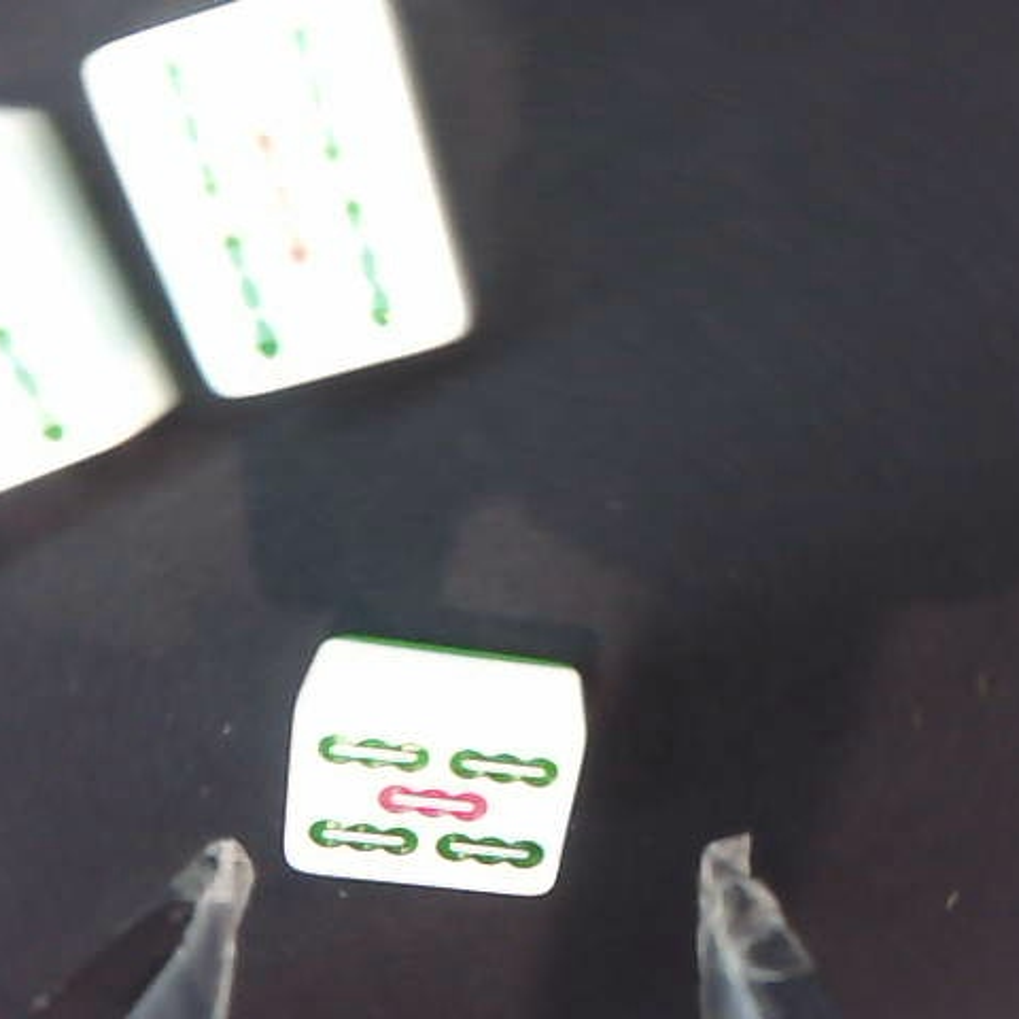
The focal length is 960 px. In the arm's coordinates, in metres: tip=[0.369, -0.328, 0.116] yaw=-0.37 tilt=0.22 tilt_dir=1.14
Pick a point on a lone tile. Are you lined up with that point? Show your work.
Lone tile: pixel (438, 765)
Where the gripper would land: (496, 614)
Gap right in the picture ~ -0.008 m
Gap up in the picture ~ -0.017 m
Picture right, in the arm's axes = (cos(yaw), sin(yaw)) = (cos(-0.37), sin(-0.37)) = (0.932, -0.362)
Picture up, in the arm's axes = (-sin(yaw), cos(yaw)) = (0.362, 0.932)
Move = gap right * picture right + gap up * picture up = -0.008 * (0.932, -0.362) + (-0.017) * (0.362, 0.932) = (-0.014, -0.013) m
New position = tip + move = (0.369, -0.328) + (-0.014, -0.013) = (0.355, -0.341) m
Length of the move = sqrt((-0.014)**2 + (-0.013)**2) = 0.019 m
Lined up (within 0.02 m)? 0.019 < 0.02, so yes
